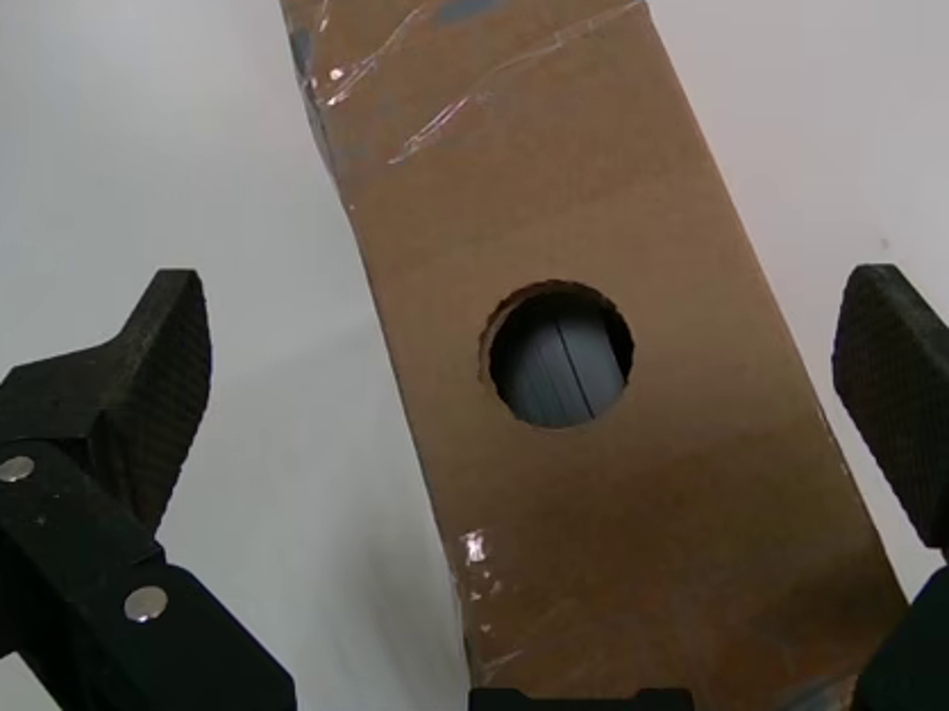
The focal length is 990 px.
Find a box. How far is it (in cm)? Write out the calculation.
Location: (661, 544)
Endpoints: (383, 332), (739, 223)
Apparent span = sqrt((739 - 383)^2 + (332 - 223)^2) = 372 px
Actual span ≈ 5.2 cm
Distance from the camera = focal length * actual span / apparent span = 990 * 5.2 / 372 = 13.8 cm
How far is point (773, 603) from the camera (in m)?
0.12
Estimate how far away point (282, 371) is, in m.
0.39
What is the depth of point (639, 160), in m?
0.14
